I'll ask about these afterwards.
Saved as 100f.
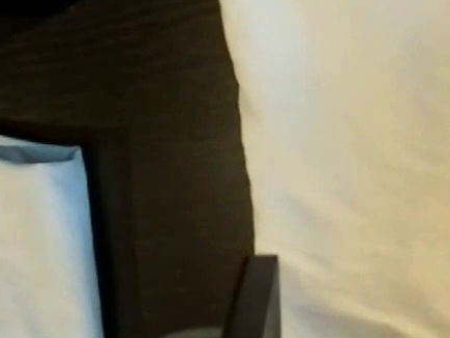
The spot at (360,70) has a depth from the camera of 0.229 meters.
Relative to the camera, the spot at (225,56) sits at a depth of 0.267 meters.
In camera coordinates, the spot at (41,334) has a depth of 0.331 meters.
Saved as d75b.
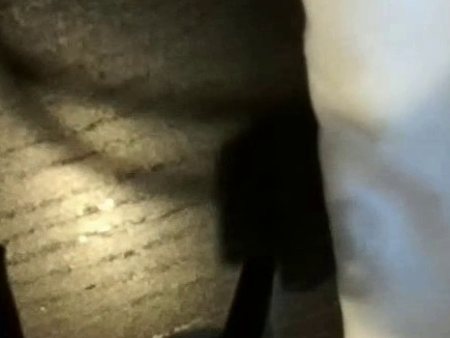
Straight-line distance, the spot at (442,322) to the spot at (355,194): 0.036 meters.
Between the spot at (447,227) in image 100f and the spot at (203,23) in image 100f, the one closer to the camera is the spot at (447,227) in image 100f.
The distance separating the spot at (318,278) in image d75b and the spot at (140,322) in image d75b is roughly 0.043 meters.
